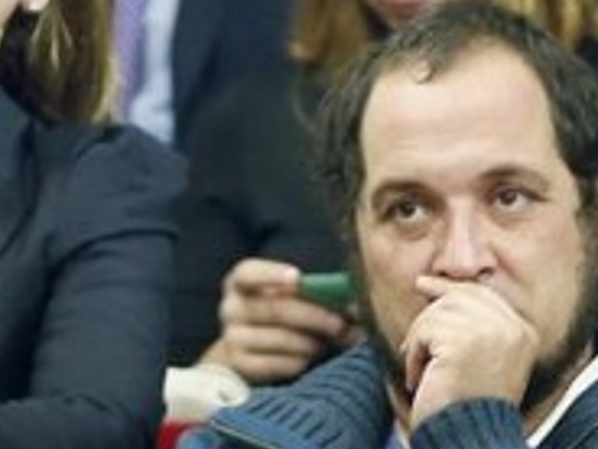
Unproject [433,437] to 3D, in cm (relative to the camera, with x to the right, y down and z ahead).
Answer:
(12, 19, 992)

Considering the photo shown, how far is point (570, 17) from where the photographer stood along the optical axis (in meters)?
13.1

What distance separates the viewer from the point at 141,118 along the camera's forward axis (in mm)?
14850

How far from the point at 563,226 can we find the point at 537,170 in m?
0.06

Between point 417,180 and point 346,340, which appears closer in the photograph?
point 417,180

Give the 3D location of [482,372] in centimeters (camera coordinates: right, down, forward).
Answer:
(17, 13, 999)

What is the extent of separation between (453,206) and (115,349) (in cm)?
117

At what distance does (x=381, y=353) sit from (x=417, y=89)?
26 cm

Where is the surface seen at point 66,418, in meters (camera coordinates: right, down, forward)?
(-0.24, 0.20, 11.18)

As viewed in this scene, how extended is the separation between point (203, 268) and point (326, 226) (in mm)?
229

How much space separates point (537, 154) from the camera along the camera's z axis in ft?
34.0

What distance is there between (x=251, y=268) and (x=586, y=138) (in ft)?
6.60

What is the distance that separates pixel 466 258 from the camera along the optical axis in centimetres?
1027

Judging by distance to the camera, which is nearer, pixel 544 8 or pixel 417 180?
pixel 417 180

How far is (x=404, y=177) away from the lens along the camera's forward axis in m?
10.4

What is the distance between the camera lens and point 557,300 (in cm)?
1027

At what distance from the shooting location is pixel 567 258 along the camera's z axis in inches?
406

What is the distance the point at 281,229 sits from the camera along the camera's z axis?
13.5 meters

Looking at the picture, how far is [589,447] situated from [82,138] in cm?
193

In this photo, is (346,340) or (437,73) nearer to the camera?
(437,73)

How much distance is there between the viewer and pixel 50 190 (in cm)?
1177
